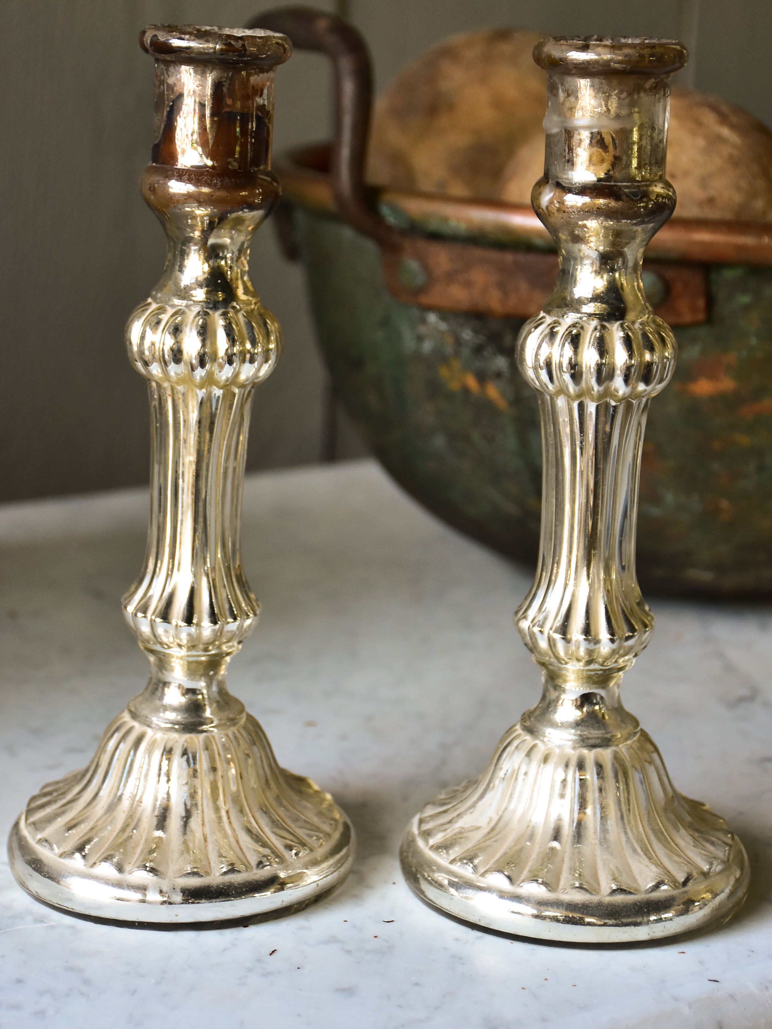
Operator: Find the real distance, not the image one, between the round base foot @ column 576, row 847 and the mercury glass candlestick @ column 587, row 606. Answer in m.
Robot: In the real scene, the round base foot @ column 576, row 847 and the mercury glass candlestick @ column 587, row 606 are separated by 0.069 m, point to point.
Operator: longest dimension the candlestick candle cup rim @ column 215, row 44
Answer in m.
Robot: The longest measurement of the candlestick candle cup rim @ column 215, row 44 is around 0.041 m.
Operator: Which one is less deep in the scene, the copper pot handle @ column 346, row 106 or the candlestick candle cup rim @ column 215, row 44?
Robot: From the camera's viewpoint, the closer of the copper pot handle @ column 346, row 106 and the candlestick candle cup rim @ column 215, row 44 is the candlestick candle cup rim.
Operator: how long is the mercury glass candlestick @ column 587, row 606 actually, not in the image
Answer in m.
Robot: The longest side of the mercury glass candlestick @ column 587, row 606 is approximately 0.253 m.
Operator: How long is the round base foot @ column 576, row 847, measured along its longest visible side, in m?
Robot: Measured along its longest side, the round base foot @ column 576, row 847 is about 0.098 m.
Operator: Work out how far the round base foot @ column 576, row 847 is from the camera's viewpoint. Answer in m.
Robot: The round base foot @ column 576, row 847 is at a depth of 0.581 m.
